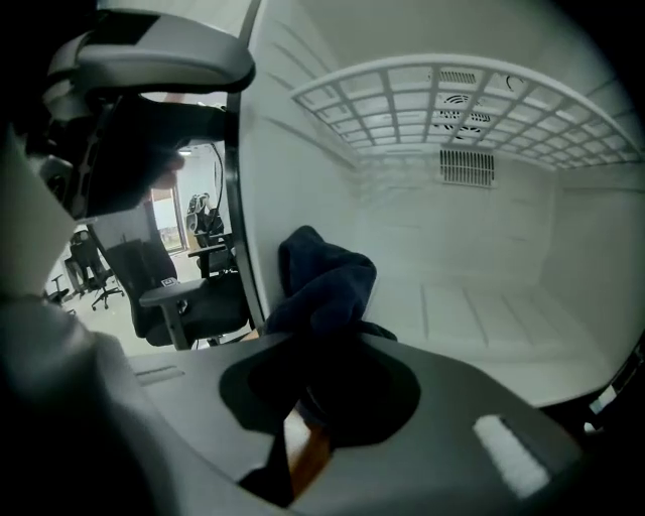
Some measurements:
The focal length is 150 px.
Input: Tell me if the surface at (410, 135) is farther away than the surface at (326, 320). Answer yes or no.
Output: yes
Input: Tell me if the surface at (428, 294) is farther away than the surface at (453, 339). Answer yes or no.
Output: yes
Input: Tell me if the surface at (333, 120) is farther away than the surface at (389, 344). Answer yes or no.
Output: yes
